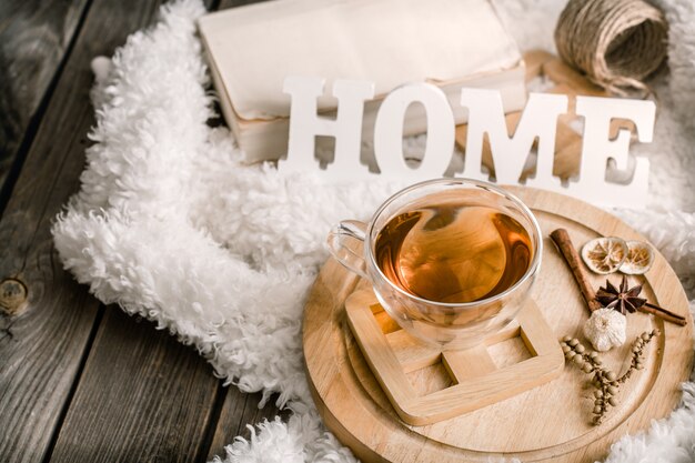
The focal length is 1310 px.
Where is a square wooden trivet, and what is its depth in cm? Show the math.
Position in the image: (452, 368)
Edges: (363, 354), (561, 370)
Size in pixels = √((561 - 363)² + (370 - 354)²) = 199 px
Actual size ≈ 11.4 cm
Depth = focal length × actual size / size in pixels = 1310 × 11.4 / 199 = 75.0 cm
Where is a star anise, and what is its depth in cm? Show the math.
Position in the image: (621, 297)
Edges: (596, 293), (646, 300)
Size in pixels = √((646 - 596)² + (300 - 293)²) = 50 px
Actual size ≈ 3.0 cm
Depth = focal length × actual size / size in pixels = 1310 × 3.0 / 50 = 78.6 cm
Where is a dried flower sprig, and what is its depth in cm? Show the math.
Position in the image: (604, 374)
Edges: (592, 382), (657, 330)
Size in pixels = √((657 - 592)² + (382 - 330)²) = 83 px
Actual size ≈ 4.8 cm
Depth = focal length × actual size / size in pixels = 1310 × 4.8 / 83 = 75.8 cm
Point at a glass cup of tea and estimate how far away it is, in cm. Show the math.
Position in the image: (445, 258)
Edges: (330, 247), (539, 267)
Size in pixels = √((539 - 330)² + (267 - 247)²) = 210 px
Actual size ≈ 12.1 cm
Depth = focal length × actual size / size in pixels = 1310 × 12.1 / 210 = 75.5 cm
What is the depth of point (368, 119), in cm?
91.0
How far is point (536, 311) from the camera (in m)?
0.77
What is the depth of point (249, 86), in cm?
89.6
